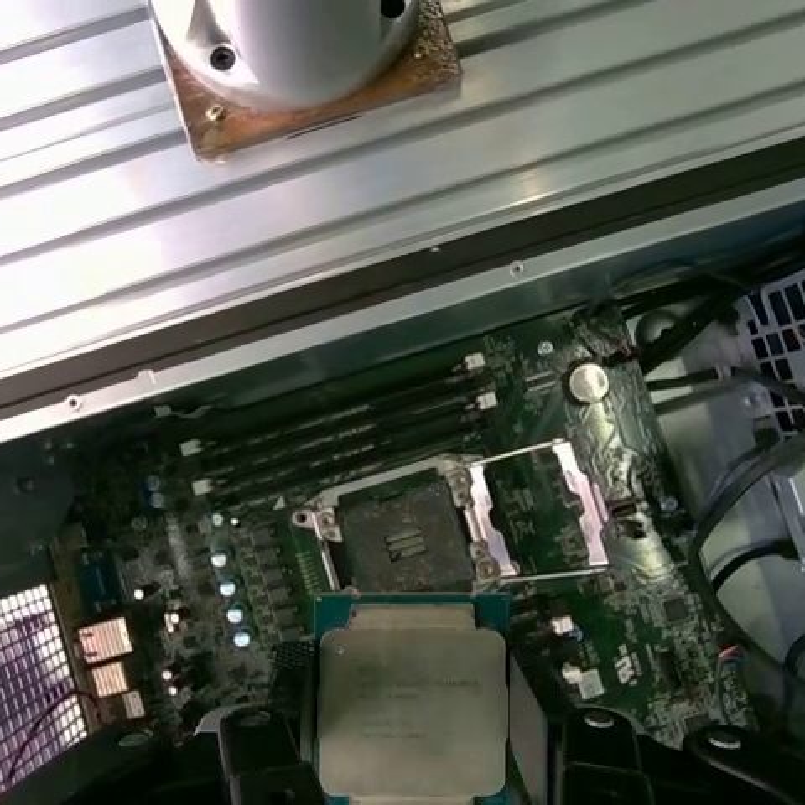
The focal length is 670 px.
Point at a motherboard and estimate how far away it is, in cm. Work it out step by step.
Pixel: (493, 462)
Opposite edges: (80, 653), (685, 514)
Apparent size = sqrt((685 - 80)^2 + (653 - 514)^2) = 621 px
Actual size: about 30.3 cm
Depth = focal length * actual size / apparent size = 670 * 30.3 / 621 = 32.7 cm
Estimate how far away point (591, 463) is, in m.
0.341
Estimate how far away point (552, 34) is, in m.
0.379
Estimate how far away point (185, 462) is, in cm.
34.3
